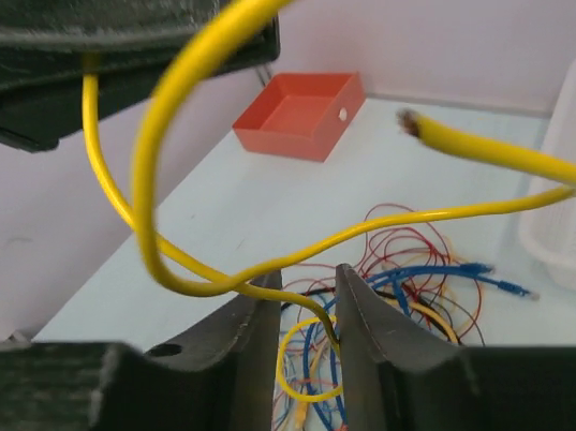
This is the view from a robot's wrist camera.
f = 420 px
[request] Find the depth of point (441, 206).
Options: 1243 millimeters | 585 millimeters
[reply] 585 millimeters
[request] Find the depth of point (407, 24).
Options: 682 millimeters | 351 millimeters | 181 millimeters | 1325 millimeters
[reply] 682 millimeters
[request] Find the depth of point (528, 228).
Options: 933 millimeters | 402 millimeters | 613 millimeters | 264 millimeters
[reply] 402 millimeters
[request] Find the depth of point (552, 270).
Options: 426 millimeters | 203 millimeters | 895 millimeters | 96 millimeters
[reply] 426 millimeters
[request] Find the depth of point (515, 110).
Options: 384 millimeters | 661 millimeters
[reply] 661 millimeters
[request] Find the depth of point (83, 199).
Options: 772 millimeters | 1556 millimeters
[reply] 772 millimeters
